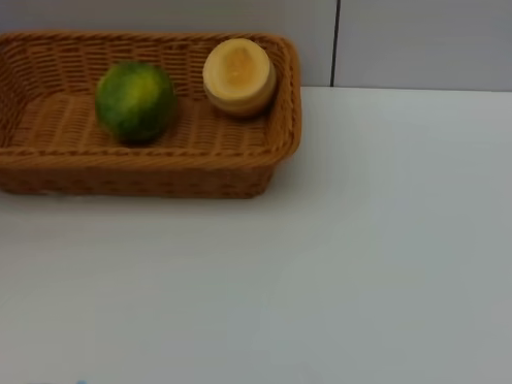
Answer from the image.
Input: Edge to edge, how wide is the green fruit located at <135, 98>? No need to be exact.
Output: roughly 7 cm
